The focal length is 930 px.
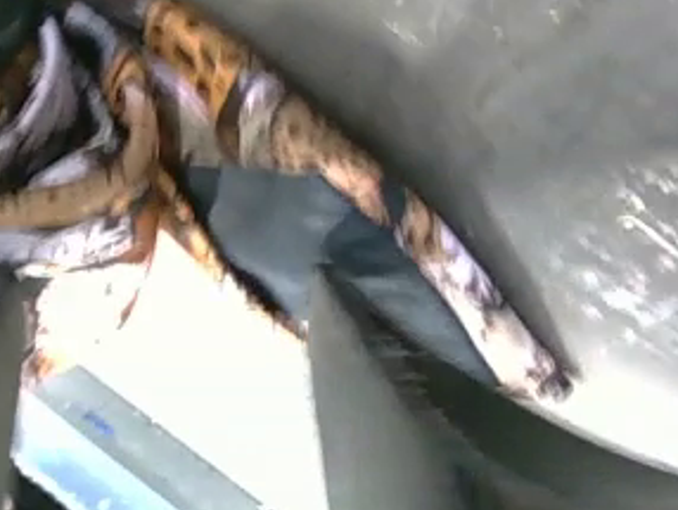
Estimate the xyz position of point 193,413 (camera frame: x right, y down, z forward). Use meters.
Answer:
(-0.051, 0.054, 0.323)

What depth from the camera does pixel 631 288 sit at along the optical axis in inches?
4.98

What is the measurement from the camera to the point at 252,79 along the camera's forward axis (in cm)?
13.0

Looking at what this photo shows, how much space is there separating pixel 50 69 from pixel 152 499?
1.248 feet

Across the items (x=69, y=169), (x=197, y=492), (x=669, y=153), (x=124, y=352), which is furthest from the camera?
(x=197, y=492)

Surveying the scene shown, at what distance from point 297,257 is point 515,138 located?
0.055m

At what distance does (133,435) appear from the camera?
0.403m

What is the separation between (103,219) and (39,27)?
3.4 centimetres

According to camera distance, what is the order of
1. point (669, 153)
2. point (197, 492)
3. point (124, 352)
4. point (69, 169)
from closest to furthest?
point (669, 153) → point (69, 169) → point (124, 352) → point (197, 492)

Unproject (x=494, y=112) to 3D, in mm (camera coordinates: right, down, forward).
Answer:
(18, -17, 113)

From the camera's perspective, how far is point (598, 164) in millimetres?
111

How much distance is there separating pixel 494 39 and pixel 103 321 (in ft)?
0.252

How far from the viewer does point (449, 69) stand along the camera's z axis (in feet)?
0.367

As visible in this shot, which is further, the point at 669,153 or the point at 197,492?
the point at 197,492

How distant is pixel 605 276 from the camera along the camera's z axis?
0.419 feet

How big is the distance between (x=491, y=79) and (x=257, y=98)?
1.42 inches

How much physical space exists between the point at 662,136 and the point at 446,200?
37 millimetres

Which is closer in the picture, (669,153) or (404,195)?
(669,153)

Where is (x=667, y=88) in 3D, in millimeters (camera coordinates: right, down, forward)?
(32, -17, 97)

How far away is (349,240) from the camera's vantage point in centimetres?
14.5

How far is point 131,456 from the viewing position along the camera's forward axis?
43.3 cm

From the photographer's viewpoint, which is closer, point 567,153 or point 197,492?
point 567,153

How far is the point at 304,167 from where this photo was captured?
0.135m
